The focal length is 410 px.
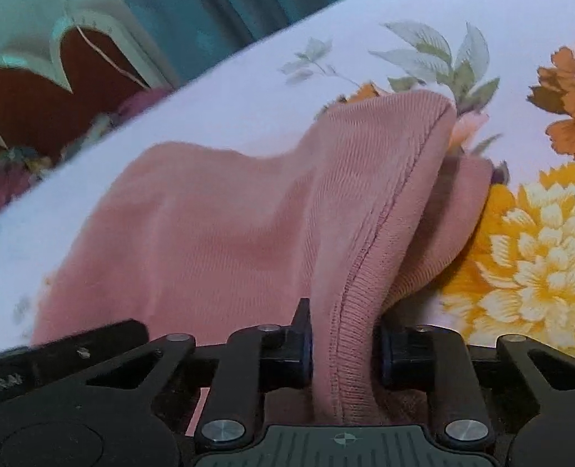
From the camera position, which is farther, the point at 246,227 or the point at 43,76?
the point at 43,76

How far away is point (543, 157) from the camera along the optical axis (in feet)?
0.55

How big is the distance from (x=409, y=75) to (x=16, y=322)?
46.3 centimetres

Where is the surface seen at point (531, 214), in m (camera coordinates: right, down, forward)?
(0.105, -0.007, 0.158)

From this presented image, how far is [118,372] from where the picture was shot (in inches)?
3.15

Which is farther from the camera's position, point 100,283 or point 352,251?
point 100,283

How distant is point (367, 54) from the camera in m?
0.30

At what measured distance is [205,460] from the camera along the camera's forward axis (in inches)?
2.09

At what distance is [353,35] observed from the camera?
321mm

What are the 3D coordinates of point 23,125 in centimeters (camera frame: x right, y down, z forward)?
(-128.3, -48.1, 164.5)

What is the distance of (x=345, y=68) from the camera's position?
0.30 m

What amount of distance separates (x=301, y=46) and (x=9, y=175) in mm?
1730

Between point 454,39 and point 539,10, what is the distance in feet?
0.23

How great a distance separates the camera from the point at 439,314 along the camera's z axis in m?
0.15

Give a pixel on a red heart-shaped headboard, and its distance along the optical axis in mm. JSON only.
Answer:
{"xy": [56, 93], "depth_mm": 1495}

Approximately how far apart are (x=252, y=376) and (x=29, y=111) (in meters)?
2.00

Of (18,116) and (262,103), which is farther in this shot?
(18,116)

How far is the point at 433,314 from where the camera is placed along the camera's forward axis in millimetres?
153
